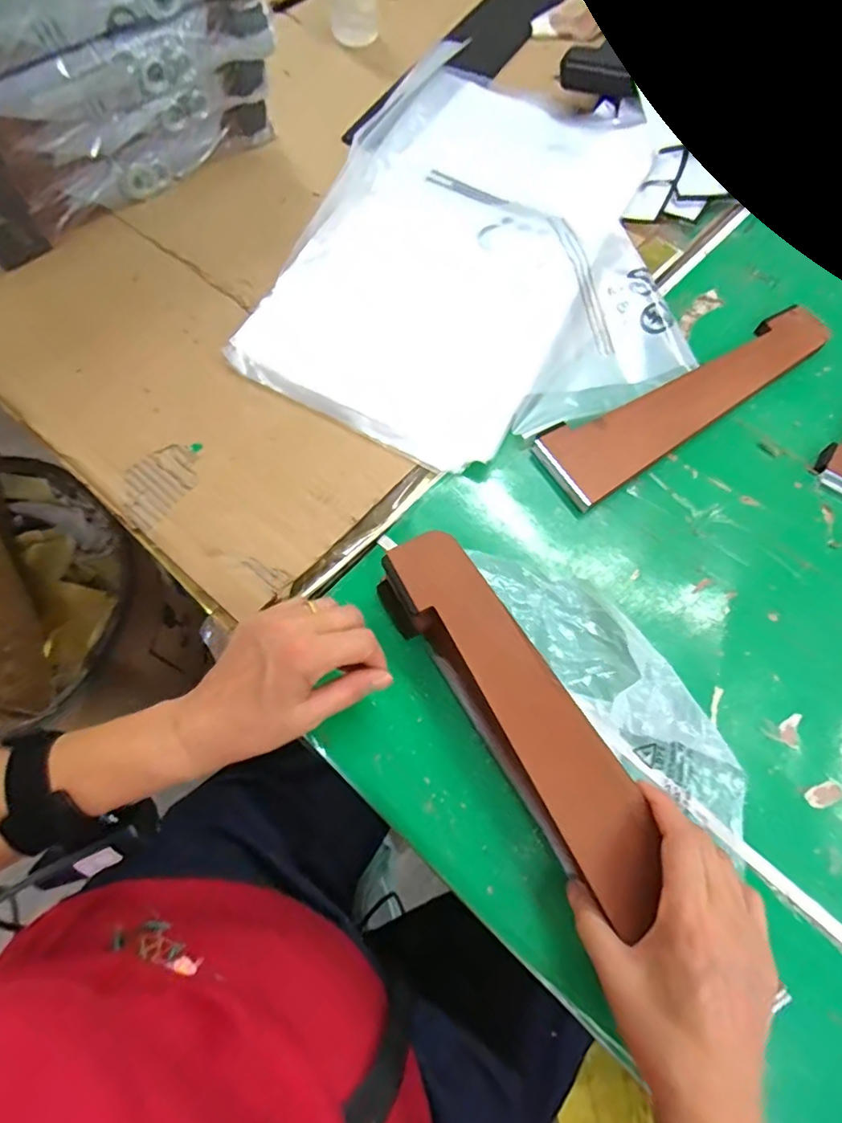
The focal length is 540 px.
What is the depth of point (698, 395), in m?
0.52
